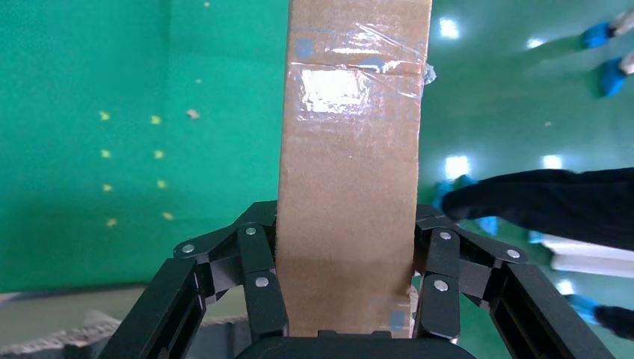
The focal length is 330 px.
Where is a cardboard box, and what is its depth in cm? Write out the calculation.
Position in the image: (357, 39)
Opposite edges: (281, 162), (416, 171)
Size in the image = √((416 − 281)² + (171 − 162)²) = 135 px
Actual size ≈ 4.9 cm
Depth = focal length × actual size ÷ size in the image = 330 × 4.9 ÷ 135 = 12.0 cm
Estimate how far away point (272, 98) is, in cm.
57.3
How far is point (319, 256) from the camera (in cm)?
11.9
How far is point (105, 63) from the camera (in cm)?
50.2
